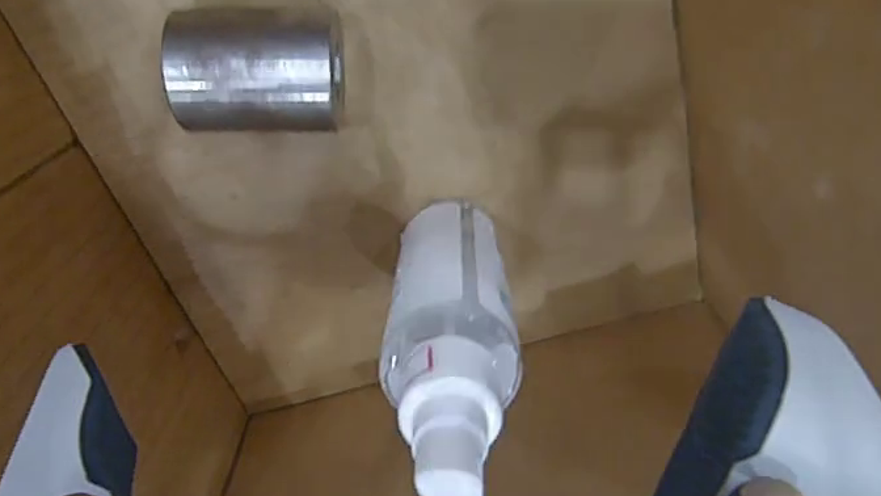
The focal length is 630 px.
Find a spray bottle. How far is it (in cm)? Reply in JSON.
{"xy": [451, 305], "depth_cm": 18.0}
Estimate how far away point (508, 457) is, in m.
0.23
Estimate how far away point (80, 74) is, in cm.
22.2
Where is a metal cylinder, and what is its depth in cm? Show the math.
Position in the image: (252, 68)
Endpoints: (160, 65), (344, 65)
Size in the image = 344 - 160 = 184 px
True size: about 5.6 cm
Depth = focal length * true size / size in the image = 630 * 5.6 / 184 = 19.2 cm
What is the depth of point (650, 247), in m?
0.26
